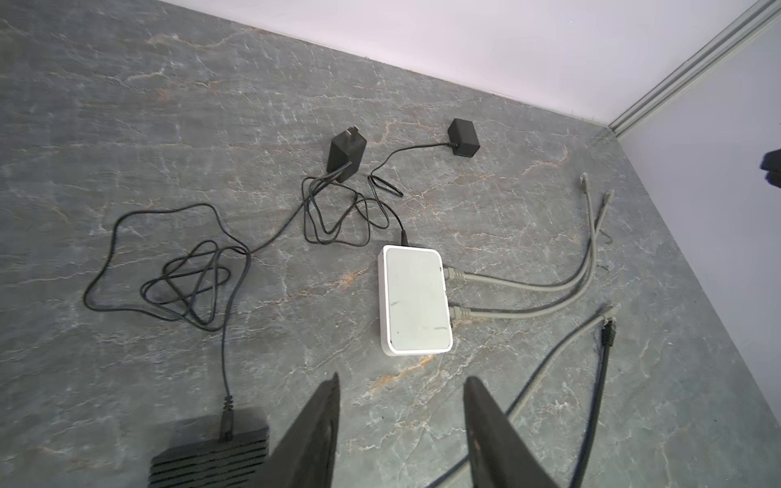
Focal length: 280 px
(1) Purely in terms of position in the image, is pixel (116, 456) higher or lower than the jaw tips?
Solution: Lower.
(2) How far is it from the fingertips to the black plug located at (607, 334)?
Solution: 0.411 m.
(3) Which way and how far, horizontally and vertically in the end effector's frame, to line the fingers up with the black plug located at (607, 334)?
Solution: Right 0.294 m, then down 0.189 m.
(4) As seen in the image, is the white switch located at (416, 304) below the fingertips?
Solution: No.
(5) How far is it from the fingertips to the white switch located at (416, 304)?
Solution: 0.190 m.
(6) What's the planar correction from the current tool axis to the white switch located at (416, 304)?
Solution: Right 0.025 m, then down 0.094 m.
